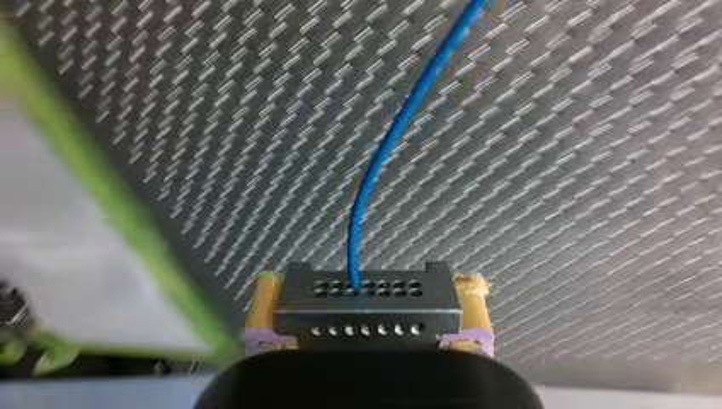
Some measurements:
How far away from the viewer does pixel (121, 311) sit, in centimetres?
58.2 centimetres.

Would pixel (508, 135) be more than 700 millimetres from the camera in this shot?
No.

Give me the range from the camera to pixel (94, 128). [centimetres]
37.8 centimetres.

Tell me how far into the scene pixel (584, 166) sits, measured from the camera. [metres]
0.317 metres.

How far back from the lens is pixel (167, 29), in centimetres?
30.6 centimetres.

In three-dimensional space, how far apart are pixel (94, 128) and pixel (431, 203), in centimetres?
25.3 centimetres.

